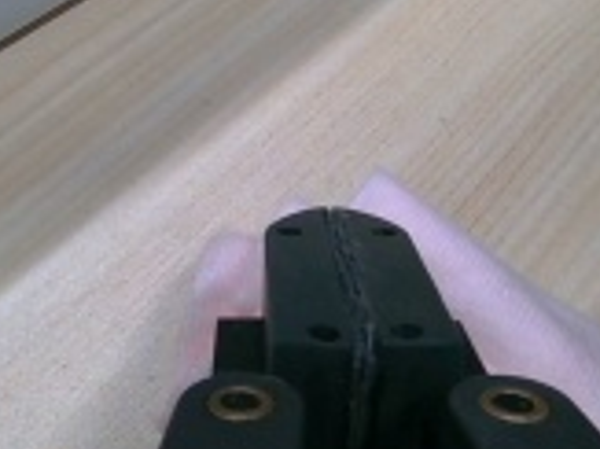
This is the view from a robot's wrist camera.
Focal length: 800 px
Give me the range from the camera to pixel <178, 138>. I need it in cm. 15.3 cm.
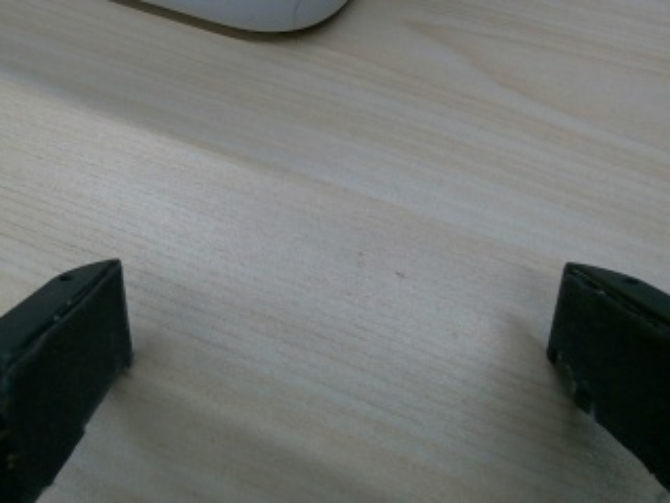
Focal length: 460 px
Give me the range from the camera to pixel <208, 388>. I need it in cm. 9.4 cm.
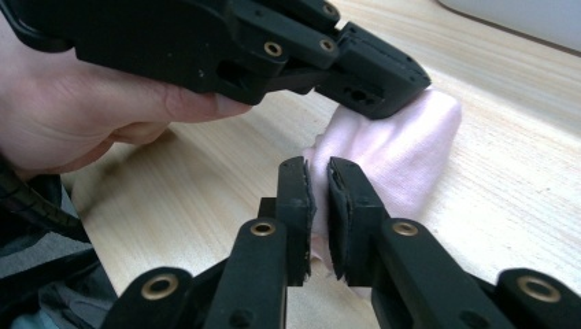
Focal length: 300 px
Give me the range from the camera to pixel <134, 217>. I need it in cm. 16.0 cm.
